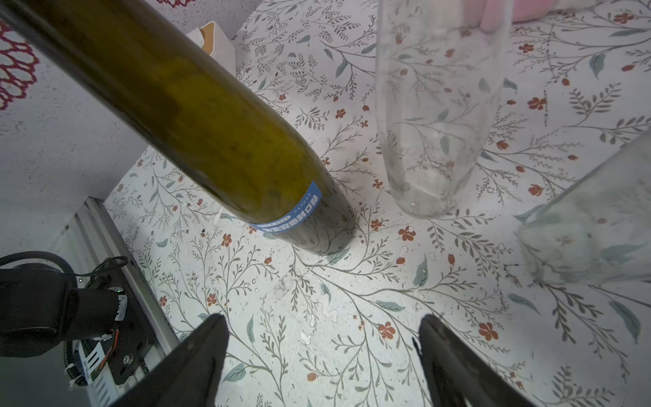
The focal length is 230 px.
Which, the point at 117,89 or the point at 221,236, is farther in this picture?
the point at 221,236

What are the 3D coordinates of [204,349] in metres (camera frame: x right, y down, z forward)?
(-0.041, 0.049, 0.079)

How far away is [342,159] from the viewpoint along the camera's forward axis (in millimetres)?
325

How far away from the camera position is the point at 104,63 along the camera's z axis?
8.8 centimetres

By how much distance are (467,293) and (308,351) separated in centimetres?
17.4

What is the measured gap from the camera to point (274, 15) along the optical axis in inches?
20.94

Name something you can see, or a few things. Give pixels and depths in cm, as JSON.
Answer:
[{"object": "blue label", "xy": [294, 211], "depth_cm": 16.1}]

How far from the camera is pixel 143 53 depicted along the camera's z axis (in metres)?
0.092

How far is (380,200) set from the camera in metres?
0.283

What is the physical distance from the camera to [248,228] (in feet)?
1.115

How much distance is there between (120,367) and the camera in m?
0.319

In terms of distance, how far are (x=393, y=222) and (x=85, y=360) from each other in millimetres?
504

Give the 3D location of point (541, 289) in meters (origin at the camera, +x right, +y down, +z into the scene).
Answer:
(0.195, 0.075, 0.203)

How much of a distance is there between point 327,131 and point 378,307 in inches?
9.37

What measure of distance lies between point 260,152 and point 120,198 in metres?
0.528

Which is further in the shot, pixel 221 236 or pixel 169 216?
pixel 169 216

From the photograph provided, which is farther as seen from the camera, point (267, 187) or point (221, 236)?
point (221, 236)

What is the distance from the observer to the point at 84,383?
0.341m
